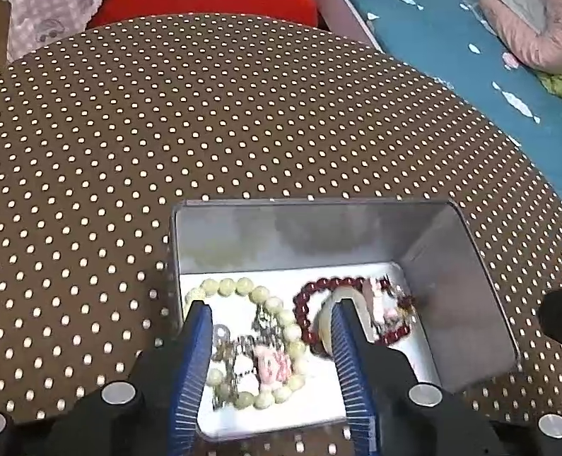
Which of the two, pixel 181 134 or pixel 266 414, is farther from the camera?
pixel 181 134

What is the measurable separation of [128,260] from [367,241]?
0.132m

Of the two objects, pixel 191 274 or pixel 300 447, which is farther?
pixel 191 274

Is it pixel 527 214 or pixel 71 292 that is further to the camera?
pixel 527 214

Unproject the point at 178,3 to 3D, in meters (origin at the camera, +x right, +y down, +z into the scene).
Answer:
(-0.306, -0.668, 1.155)

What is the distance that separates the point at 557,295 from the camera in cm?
12.5

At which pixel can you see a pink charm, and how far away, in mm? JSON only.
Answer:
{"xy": [273, 363], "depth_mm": 210}

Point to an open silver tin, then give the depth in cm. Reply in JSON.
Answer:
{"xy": [457, 287], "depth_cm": 21.8}

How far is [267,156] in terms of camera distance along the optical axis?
300mm

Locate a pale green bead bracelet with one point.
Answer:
(235, 287)

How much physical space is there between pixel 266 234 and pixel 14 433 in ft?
0.505

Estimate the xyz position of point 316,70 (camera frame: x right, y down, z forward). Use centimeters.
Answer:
(3.2, -14.2, 37.6)

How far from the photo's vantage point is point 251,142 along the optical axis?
30.4 centimetres

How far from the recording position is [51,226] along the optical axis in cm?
22.8

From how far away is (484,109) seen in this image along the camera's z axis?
0.983 m

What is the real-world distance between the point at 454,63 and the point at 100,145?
3.549ft

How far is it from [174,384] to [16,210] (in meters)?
0.199

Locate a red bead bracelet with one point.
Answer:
(330, 284)

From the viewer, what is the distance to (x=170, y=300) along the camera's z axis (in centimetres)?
22.4

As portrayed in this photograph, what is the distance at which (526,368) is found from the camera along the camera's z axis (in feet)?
0.826

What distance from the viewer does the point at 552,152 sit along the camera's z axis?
973 millimetres
